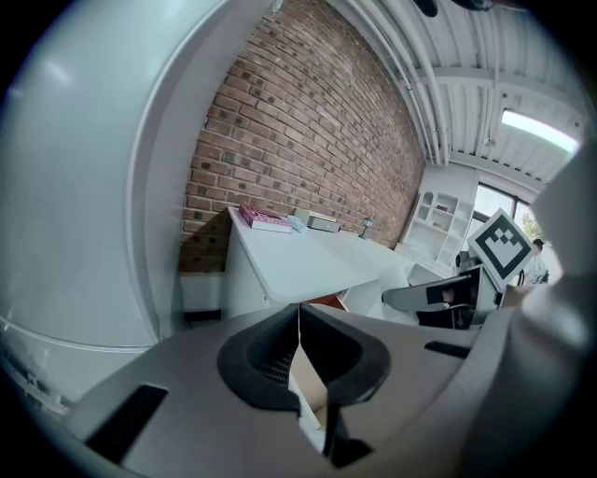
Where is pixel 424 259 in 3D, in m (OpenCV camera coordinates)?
(2.060, 0.351, 1.829)

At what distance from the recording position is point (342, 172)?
38.24 inches

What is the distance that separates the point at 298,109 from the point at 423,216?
2.843 metres

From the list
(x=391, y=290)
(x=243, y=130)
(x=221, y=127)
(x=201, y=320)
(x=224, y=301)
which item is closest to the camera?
(x=391, y=290)

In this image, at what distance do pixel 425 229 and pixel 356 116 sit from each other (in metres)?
2.492

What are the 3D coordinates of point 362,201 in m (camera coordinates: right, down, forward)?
(0.613, -0.348, 1.259)

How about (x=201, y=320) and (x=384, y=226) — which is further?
(x=384, y=226)

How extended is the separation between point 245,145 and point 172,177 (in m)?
0.481

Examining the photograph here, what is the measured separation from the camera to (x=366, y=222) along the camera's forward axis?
1.090 m

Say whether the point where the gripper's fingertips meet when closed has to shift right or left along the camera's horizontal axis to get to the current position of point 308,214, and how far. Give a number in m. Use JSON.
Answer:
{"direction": "right", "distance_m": 0.048}

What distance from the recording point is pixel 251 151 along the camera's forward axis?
1.944 feet

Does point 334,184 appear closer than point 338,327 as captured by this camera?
No

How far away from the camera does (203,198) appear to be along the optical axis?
561 millimetres

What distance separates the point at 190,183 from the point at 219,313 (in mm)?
820

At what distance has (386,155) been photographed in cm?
122.0

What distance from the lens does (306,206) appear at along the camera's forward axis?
91.1cm

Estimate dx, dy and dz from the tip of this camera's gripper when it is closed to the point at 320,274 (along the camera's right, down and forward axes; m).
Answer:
(0.041, 0.030, 0.195)

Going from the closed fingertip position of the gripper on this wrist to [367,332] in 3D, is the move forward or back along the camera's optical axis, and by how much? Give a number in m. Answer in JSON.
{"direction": "back", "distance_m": 0.049}

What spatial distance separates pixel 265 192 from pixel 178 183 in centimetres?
46.5

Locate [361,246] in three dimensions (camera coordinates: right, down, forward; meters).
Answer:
(0.378, 0.051, 0.801)

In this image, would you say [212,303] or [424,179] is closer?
[212,303]

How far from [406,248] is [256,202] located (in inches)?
97.26

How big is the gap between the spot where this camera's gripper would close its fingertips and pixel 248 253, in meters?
0.222

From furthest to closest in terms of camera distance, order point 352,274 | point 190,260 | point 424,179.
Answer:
point 424,179 → point 190,260 → point 352,274

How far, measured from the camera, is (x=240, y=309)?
1.407 ft

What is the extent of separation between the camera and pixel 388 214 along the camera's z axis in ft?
5.699

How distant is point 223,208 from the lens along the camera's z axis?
0.631m
